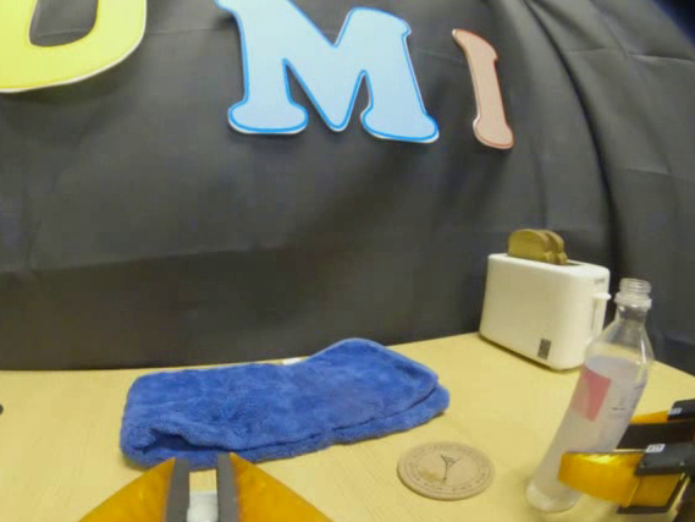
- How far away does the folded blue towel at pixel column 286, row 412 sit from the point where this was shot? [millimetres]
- 383 millimetres
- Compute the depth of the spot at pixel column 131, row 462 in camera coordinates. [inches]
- 11.3 inches
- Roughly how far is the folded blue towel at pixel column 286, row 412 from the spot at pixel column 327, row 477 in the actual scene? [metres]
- 0.098 metres
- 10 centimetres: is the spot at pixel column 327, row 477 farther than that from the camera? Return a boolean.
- True
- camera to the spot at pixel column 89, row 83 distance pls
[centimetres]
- 43.4 centimetres
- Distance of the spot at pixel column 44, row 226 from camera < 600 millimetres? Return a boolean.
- True
